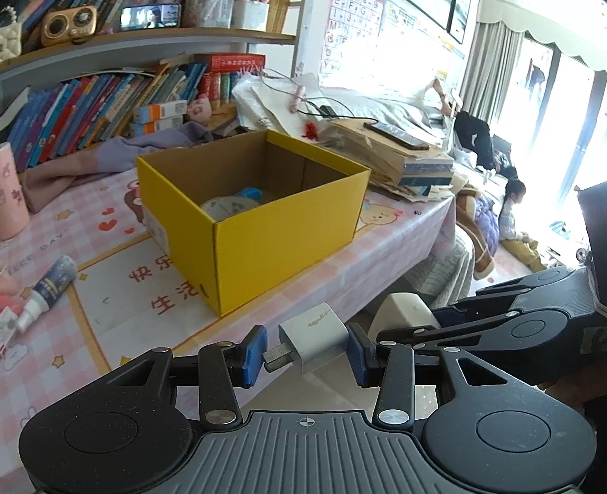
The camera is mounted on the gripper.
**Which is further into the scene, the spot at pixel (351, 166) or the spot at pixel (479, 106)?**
The spot at pixel (479, 106).

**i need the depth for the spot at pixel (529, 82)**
Roughly 248.0 cm.

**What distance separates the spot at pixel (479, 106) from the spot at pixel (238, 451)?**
Roughly 395.1 cm.

